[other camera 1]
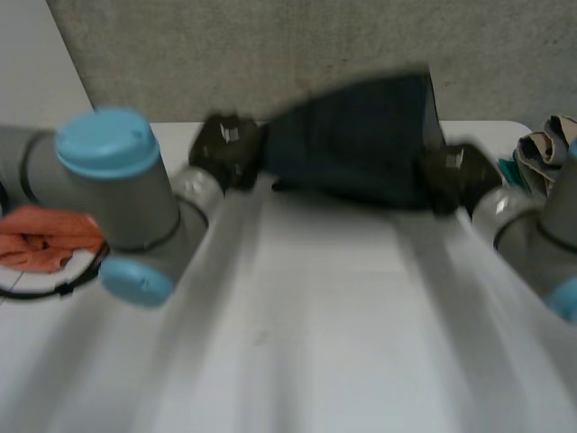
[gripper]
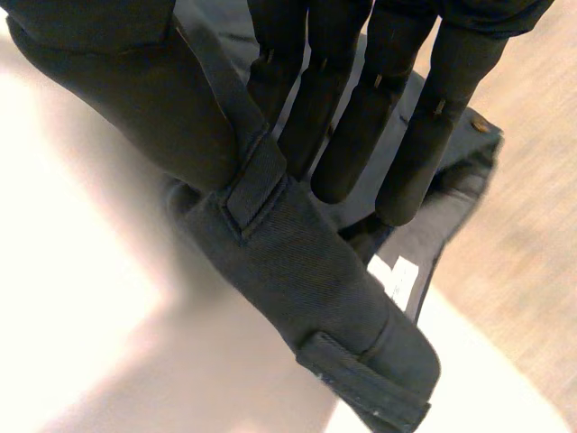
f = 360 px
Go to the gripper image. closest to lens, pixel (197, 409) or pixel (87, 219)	Pixel (197, 409).
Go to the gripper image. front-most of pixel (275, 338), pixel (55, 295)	Pixel (55, 295).
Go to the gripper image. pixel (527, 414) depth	49.1 centimetres.
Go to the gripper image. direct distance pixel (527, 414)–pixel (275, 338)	44.2 centimetres.
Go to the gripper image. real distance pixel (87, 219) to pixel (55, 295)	6.1 centimetres.
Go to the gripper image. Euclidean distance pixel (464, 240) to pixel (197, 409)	51.0 centimetres.
